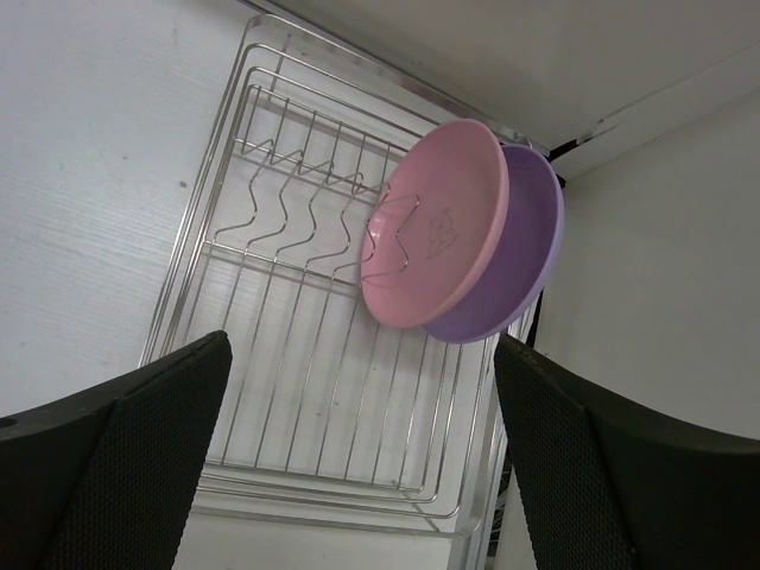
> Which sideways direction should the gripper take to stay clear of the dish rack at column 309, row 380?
right
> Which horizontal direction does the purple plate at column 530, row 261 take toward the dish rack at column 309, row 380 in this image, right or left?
left
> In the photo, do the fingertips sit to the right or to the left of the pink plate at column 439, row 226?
left
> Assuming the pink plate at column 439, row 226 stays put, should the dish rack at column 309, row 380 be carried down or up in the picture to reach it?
up
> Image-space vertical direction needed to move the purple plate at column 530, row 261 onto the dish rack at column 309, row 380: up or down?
down
